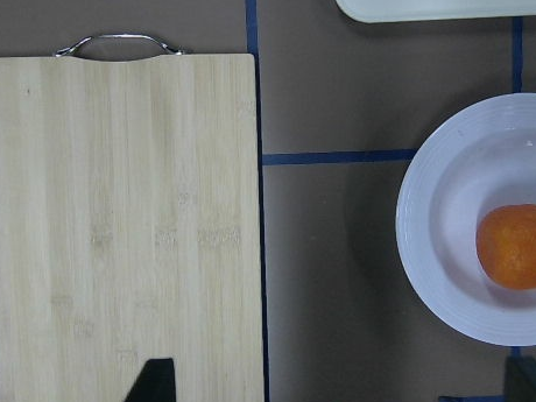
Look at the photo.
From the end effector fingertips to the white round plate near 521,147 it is 0.382m.
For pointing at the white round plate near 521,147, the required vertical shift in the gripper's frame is up.
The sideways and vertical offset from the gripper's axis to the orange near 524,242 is 0.175m right and 0.024m down.
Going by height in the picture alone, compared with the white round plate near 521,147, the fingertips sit lower.
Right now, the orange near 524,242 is 0.326m from the gripper tips.
